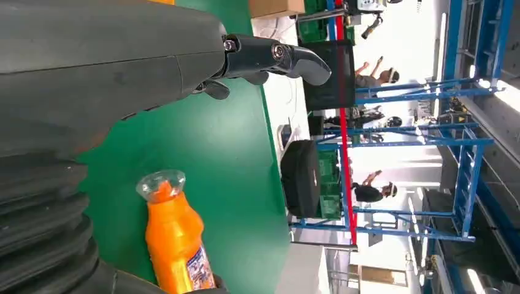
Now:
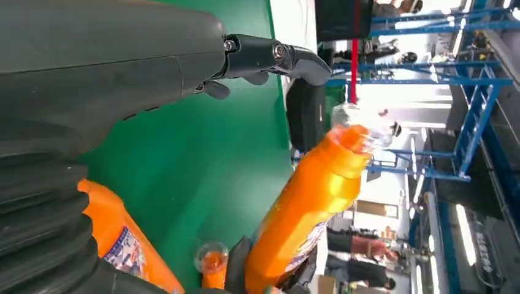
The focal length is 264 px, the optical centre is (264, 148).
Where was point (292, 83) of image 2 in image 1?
[285, 150]
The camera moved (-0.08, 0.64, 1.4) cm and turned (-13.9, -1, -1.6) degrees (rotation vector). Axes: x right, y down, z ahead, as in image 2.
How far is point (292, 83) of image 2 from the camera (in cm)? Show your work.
Match in image 1: (285, 150)
Lens distortion: small
With the camera's turn undone = (285, 150) rotated by (13.9, 1, 1.6) degrees = (291, 85)
Shift in y = 85 − 83 = 2 px, too small to triangulate
Estimated depth ≈ 97.2 cm
